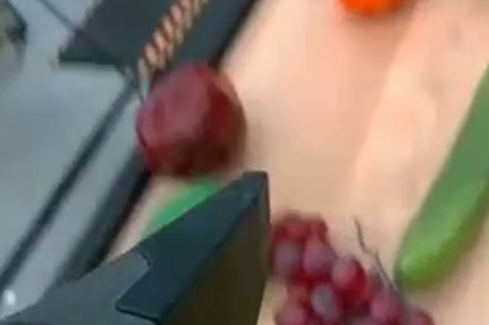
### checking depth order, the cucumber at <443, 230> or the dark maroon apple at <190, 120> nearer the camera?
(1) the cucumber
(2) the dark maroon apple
1

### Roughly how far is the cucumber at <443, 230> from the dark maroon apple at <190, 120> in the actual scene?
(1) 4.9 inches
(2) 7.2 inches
2

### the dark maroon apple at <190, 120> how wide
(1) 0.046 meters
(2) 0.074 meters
2

